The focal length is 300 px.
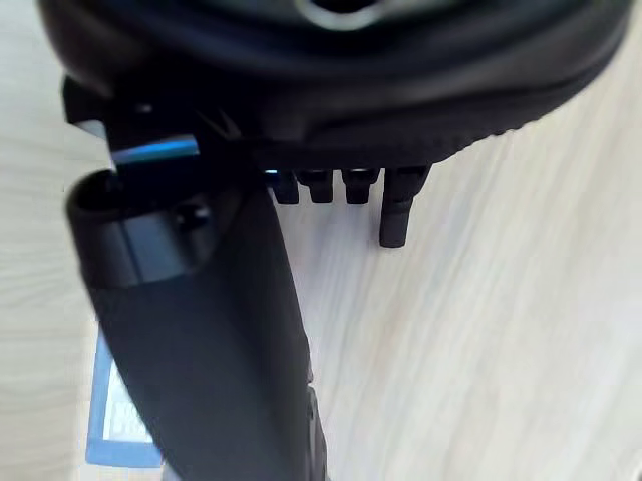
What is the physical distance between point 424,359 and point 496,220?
8.8cm

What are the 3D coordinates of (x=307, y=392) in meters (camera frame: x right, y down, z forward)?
(-0.006, 0.043, 0.087)

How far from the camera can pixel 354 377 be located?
0.196m

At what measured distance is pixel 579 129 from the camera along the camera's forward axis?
139 mm

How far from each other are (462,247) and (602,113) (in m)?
0.084

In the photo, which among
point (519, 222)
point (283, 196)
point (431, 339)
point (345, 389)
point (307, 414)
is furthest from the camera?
point (345, 389)

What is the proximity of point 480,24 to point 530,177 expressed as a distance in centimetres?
13.1

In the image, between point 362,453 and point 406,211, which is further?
point 362,453

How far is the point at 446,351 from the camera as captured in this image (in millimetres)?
173

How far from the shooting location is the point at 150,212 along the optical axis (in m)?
0.046

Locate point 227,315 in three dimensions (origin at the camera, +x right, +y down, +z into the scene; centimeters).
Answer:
(-1.9, 1.3, 5.7)

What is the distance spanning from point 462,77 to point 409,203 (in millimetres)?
84

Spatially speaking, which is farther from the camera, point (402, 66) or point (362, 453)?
point (362, 453)

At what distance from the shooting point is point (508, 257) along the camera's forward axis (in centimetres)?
15.6

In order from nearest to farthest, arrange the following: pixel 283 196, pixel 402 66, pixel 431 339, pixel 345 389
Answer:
1. pixel 402 66
2. pixel 283 196
3. pixel 431 339
4. pixel 345 389

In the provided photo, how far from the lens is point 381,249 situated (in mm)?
185

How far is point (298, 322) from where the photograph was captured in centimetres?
8.6

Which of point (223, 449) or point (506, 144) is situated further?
point (506, 144)

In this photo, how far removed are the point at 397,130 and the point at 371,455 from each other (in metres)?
0.206

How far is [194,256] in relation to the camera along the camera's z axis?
0.050 m

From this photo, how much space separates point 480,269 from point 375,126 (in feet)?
0.432

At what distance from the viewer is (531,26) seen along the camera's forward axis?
47 mm

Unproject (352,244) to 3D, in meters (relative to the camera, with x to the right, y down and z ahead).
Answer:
(0.016, 0.000, 0.190)
